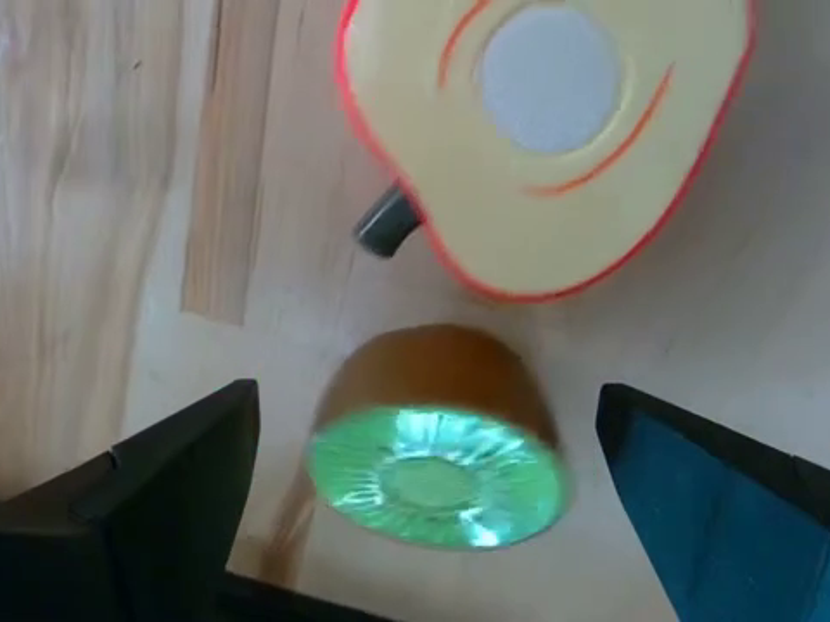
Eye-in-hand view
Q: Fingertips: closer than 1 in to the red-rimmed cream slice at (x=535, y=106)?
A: no
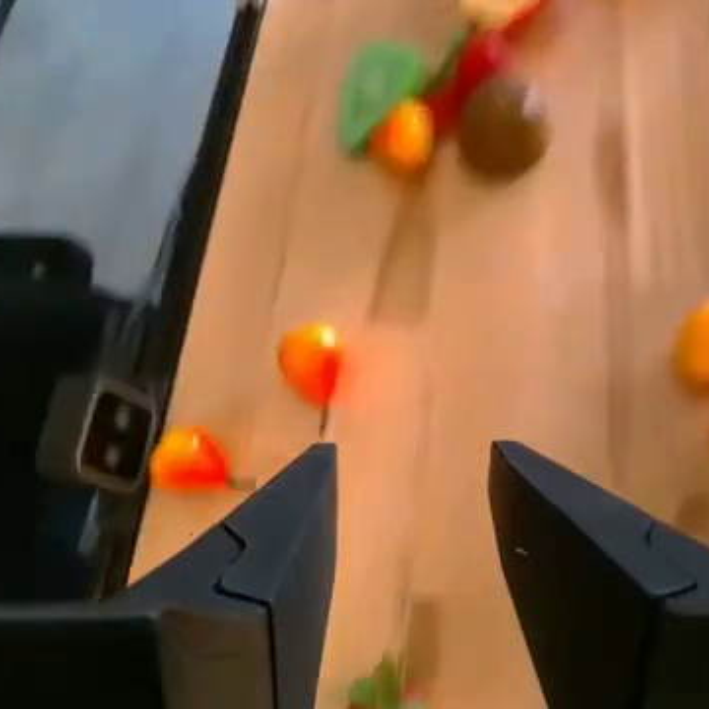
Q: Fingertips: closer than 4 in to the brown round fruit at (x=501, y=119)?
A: no
